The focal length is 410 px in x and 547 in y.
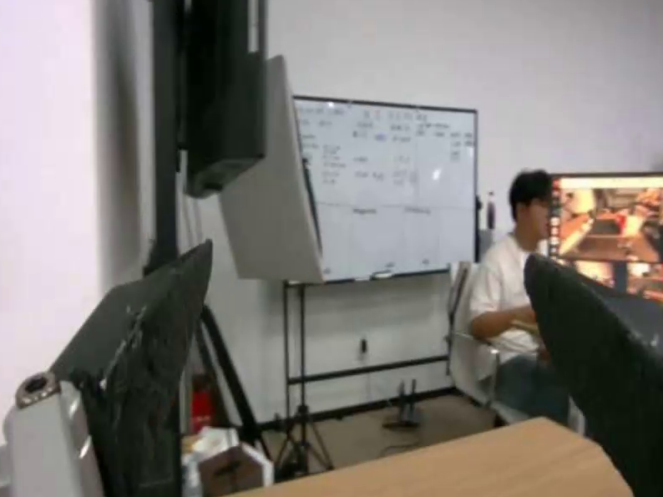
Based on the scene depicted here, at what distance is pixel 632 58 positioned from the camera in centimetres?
382.4

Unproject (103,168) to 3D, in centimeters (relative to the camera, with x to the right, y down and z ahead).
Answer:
(-36.4, -9.6, 65.0)

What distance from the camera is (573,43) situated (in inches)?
142.55

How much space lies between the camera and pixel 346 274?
2.953 metres

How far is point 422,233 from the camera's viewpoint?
3210 mm

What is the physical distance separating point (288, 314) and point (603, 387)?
2955mm

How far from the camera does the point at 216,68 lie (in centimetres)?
64.6

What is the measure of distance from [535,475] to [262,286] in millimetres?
2425

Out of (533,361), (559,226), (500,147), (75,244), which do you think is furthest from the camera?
(500,147)

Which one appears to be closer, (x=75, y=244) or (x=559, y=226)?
(x=75, y=244)

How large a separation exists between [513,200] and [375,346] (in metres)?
1.479

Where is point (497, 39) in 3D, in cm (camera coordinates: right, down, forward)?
(138.0, -130.1, 338.5)

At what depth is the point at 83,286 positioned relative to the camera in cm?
59.6

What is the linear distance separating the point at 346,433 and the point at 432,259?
4.008 ft

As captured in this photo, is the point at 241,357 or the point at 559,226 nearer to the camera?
the point at 559,226

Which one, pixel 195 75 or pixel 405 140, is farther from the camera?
pixel 405 140

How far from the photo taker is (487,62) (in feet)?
11.046

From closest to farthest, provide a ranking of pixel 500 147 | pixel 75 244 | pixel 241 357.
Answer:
pixel 75 244
pixel 241 357
pixel 500 147

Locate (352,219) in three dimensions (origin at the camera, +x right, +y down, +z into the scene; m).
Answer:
(0.157, -0.157, 2.980)

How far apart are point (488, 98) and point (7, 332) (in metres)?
3.488

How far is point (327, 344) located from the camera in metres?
3.116

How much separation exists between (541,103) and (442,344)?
1806 millimetres

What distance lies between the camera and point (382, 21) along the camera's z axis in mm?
3066
